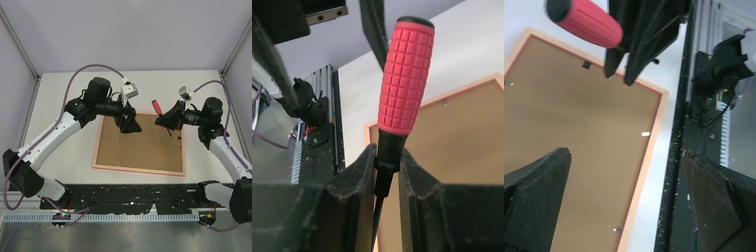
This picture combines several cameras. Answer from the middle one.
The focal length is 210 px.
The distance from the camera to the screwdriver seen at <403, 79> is 4 in.
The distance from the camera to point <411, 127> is 4 in.
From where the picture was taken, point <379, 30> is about 7 in away.
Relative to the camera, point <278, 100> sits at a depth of 21 in.
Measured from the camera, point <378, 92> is 24 in away.
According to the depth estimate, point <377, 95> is 23 in from the camera.
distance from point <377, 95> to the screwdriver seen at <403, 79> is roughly 20 in
